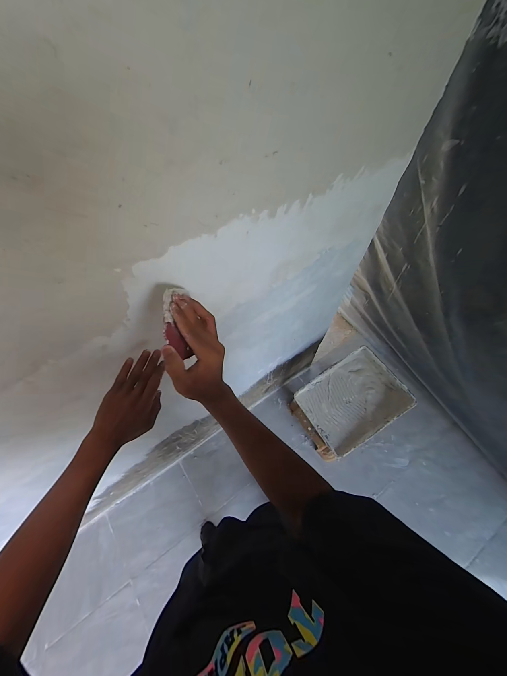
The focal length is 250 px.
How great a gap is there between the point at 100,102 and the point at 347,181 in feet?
1.225

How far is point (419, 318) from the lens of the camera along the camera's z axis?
0.995 m

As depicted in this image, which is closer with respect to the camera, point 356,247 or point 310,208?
point 310,208

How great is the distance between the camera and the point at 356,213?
51.8cm

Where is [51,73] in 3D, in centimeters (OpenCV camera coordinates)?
(-13.9, -18.2, 17.5)

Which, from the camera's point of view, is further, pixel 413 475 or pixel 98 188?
pixel 413 475

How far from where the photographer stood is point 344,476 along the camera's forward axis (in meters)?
1.253

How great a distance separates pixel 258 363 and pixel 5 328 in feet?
2.388

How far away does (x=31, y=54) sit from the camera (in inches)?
6.50

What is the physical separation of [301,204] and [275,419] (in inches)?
47.43

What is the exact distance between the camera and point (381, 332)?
52.75 inches

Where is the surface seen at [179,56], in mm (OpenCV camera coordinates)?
(-60, -228, 206)

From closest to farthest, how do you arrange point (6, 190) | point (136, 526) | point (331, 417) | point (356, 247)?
point (6, 190) → point (356, 247) → point (331, 417) → point (136, 526)

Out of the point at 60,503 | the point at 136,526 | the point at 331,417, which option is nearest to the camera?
the point at 60,503

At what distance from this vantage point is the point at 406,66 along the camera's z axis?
32.6cm

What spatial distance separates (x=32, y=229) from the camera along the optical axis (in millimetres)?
234

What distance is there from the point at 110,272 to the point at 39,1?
20.2 cm

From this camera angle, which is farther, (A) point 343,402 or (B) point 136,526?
(B) point 136,526

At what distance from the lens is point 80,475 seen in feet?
1.246

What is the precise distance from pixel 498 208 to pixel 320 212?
386 millimetres

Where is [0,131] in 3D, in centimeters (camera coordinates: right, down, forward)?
(-18.0, -14.7, 18.1)

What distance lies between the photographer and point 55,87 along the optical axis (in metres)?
0.181

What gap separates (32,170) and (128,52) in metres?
0.116
